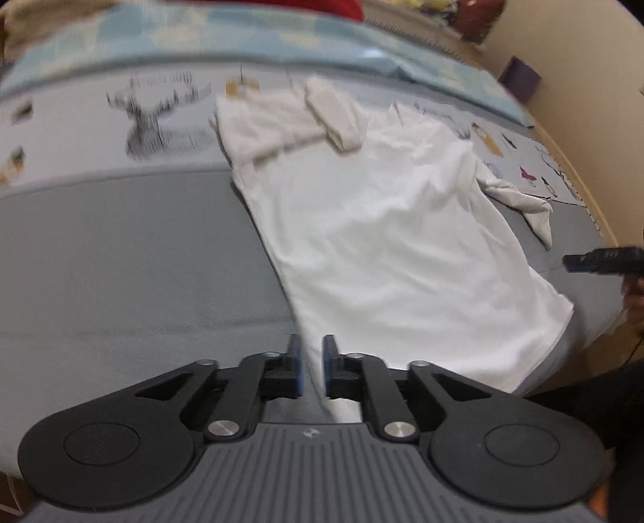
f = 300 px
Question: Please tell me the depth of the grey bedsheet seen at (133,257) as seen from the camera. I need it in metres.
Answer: Roughly 0.259 metres.

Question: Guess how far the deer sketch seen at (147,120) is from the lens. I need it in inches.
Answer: The deer sketch seen at (147,120) sits about 14.0 inches away.

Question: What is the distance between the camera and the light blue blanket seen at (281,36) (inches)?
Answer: Somewhere near 22.6 inches.

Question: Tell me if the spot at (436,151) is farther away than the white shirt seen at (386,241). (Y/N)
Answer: Y.

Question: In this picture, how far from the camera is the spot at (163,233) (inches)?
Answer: The camera is 11.1 inches from the spot at (163,233).

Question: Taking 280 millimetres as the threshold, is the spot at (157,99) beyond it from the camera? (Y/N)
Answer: Y.

